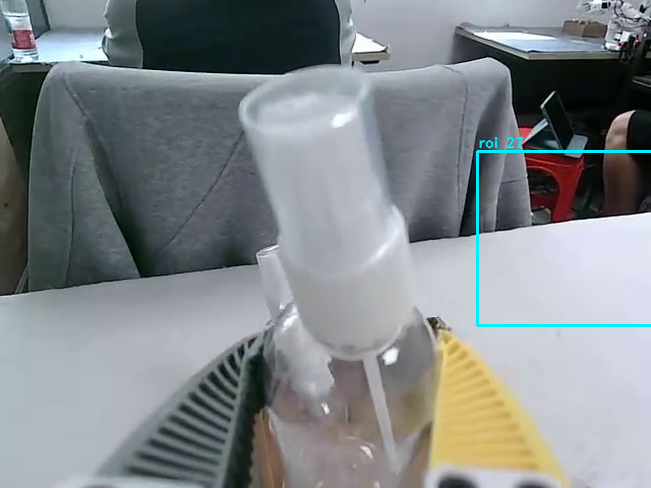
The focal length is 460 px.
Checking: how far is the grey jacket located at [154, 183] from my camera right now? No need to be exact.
Measured from the camera, the grey jacket located at [154, 183] is 44 centimeters away.

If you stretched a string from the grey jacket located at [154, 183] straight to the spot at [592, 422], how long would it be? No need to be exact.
A straight line from the grey jacket located at [154, 183] to the spot at [592, 422] would be 41 centimeters long.

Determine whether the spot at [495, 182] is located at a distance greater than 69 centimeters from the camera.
No.

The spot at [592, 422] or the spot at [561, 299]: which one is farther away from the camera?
Of the spot at [592, 422] and the spot at [561, 299], the camera is farther from the spot at [561, 299].

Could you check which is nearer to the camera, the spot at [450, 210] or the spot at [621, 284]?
Between the spot at [450, 210] and the spot at [621, 284], the one closer to the camera is the spot at [621, 284].

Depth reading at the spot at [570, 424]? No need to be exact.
By my estimate, the spot at [570, 424] is 32 centimeters from the camera.

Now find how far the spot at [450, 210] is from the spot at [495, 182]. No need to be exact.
The spot at [495, 182] and the spot at [450, 210] are 5 centimeters apart.

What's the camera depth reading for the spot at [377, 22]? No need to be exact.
The range from the camera to the spot at [377, 22] is 220 centimeters.

